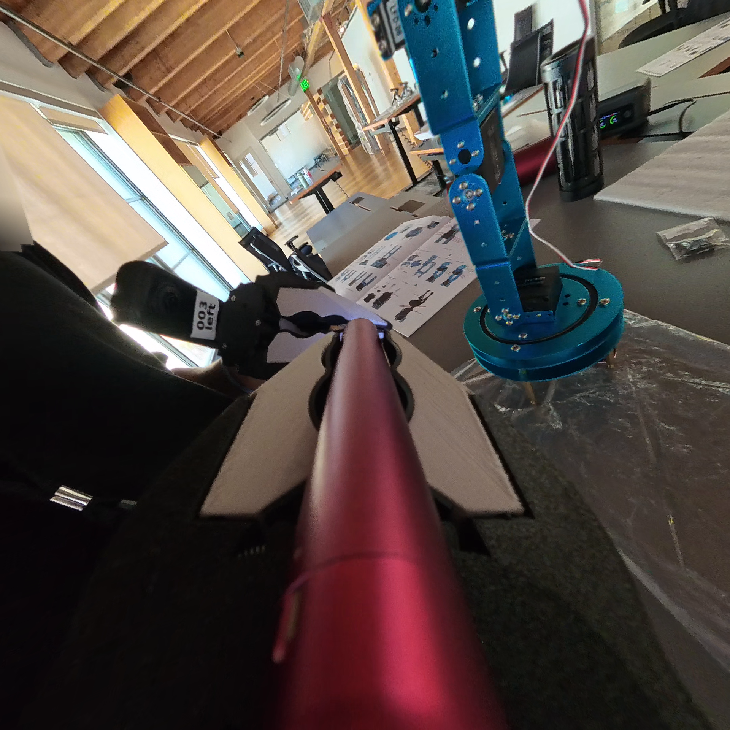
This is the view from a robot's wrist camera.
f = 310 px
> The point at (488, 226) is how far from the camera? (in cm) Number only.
20.3
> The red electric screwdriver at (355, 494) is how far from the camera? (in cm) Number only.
4.9
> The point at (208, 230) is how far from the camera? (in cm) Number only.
435.6
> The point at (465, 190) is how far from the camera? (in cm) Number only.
19.3
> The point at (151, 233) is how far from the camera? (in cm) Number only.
308.3
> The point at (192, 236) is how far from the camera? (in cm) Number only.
434.5
